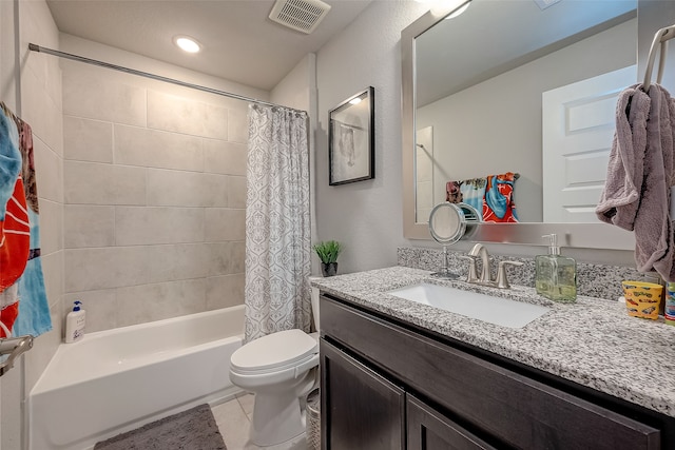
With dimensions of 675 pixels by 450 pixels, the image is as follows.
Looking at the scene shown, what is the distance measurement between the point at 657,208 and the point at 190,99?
8.90 feet

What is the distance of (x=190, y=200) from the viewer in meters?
2.30

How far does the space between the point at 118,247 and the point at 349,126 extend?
73.6 inches

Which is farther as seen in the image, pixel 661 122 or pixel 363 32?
pixel 363 32

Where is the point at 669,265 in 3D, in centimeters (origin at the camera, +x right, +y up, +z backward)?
(62, -8, -52)

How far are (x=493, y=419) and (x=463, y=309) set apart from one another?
49 cm

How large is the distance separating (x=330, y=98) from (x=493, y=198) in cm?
134

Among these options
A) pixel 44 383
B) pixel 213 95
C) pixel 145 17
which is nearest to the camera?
pixel 44 383

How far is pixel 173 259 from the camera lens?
2.23m

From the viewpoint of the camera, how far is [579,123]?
2.84 ft

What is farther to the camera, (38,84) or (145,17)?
(145,17)

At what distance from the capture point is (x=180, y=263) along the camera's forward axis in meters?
2.26

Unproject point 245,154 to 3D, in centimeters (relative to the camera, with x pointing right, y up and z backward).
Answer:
(-86, 66, -258)

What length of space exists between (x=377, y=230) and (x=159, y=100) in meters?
1.98

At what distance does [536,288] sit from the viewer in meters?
0.87

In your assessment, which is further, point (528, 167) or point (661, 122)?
point (528, 167)

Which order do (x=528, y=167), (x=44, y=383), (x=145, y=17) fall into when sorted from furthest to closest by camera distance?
(x=145, y=17) > (x=44, y=383) > (x=528, y=167)

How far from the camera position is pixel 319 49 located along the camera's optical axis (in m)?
2.03

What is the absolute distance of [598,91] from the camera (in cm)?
83

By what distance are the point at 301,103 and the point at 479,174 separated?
5.15 feet

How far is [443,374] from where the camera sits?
0.63 m

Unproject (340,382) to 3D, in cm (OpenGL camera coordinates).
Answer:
(1, -55, -96)

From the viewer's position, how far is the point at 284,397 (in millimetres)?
1481
